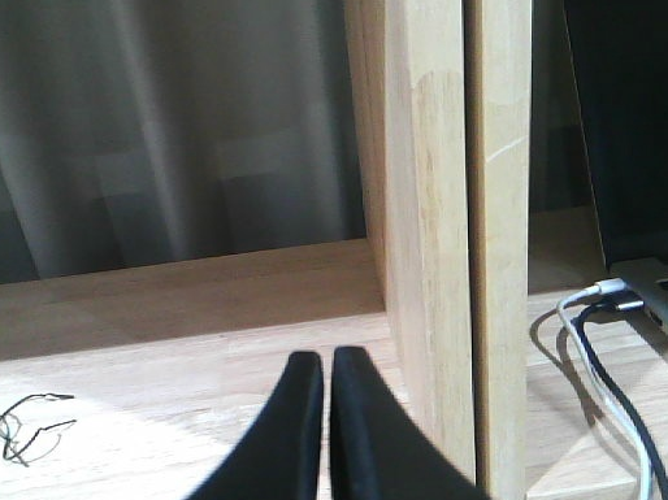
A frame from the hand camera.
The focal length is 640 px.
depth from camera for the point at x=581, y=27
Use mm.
456 millimetres.
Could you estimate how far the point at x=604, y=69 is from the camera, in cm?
45.4 centimetres.
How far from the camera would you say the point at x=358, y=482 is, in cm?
7.7 centimetres.
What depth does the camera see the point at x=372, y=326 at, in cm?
42.3 centimetres.
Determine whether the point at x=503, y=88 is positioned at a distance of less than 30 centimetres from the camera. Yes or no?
Yes.
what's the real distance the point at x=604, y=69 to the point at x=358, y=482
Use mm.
449 millimetres.
